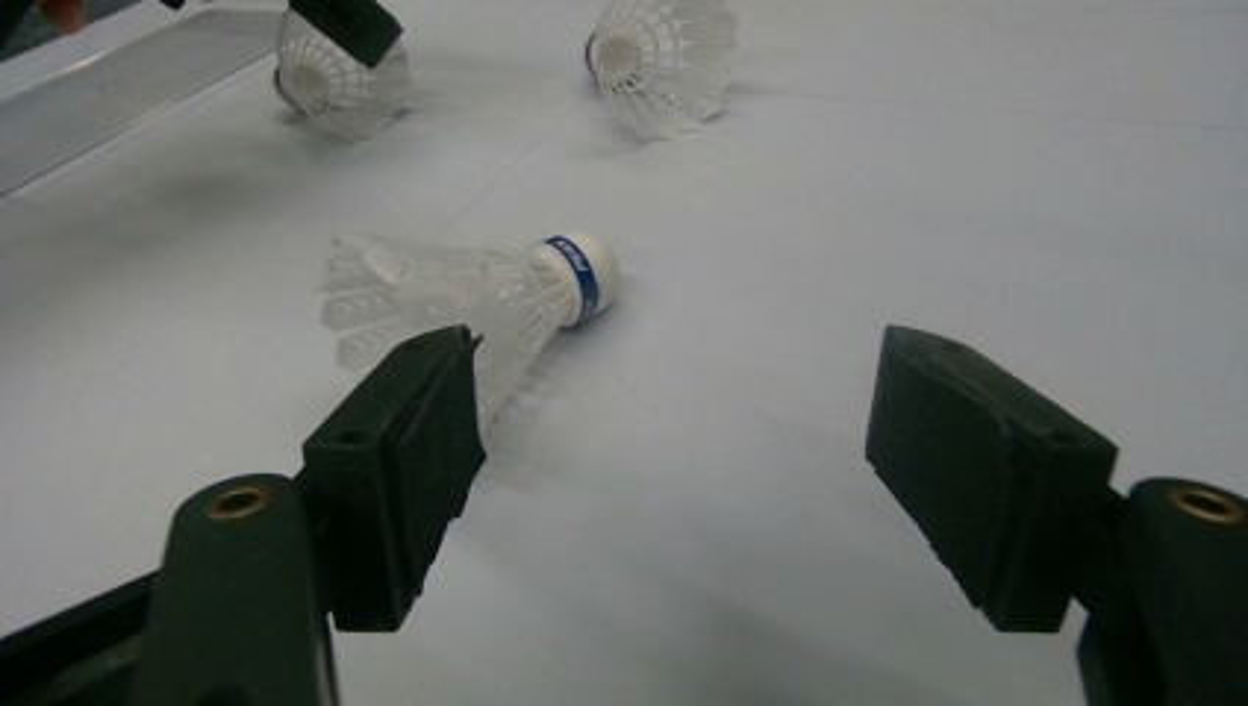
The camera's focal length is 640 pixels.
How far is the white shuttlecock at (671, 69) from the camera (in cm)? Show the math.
True size ≈ 6.1 cm
Opposite edges: (593, 69), (728, 69)
Size in pixels = 728 - 593 = 135 px
Depth = focal length * true size / size in pixels = 640 * 6.1 / 135 = 28.9 cm
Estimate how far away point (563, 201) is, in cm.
24.3
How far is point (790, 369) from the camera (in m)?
0.171
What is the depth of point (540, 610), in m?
0.135
